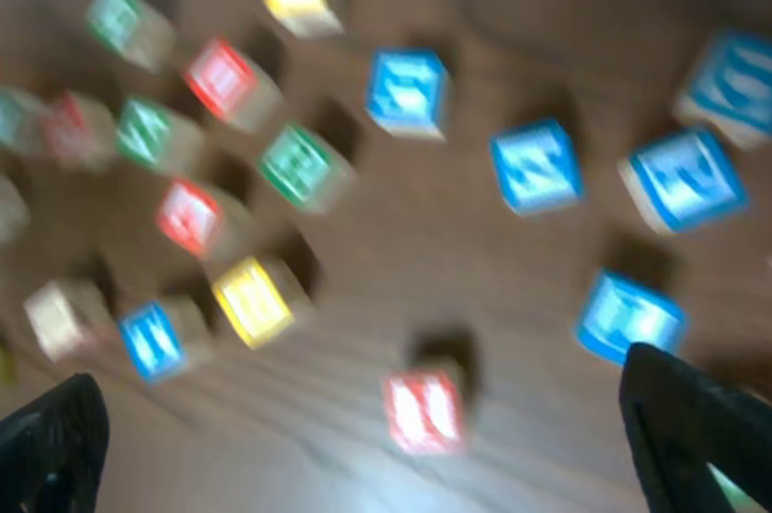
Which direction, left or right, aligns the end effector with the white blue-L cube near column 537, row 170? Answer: right
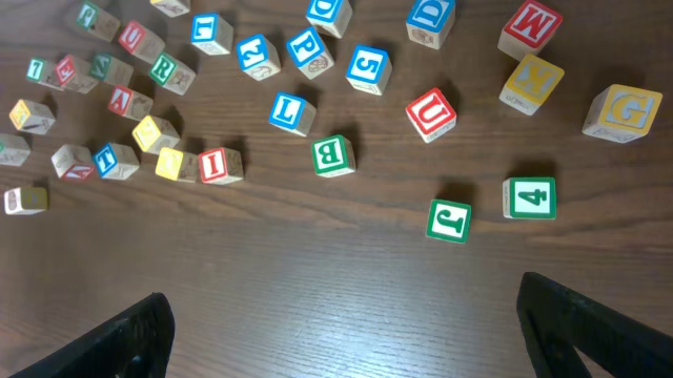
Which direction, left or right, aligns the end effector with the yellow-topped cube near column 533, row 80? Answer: right
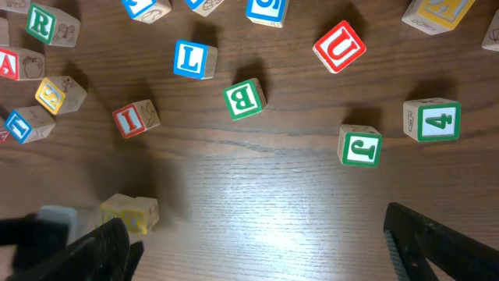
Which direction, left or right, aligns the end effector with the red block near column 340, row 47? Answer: right
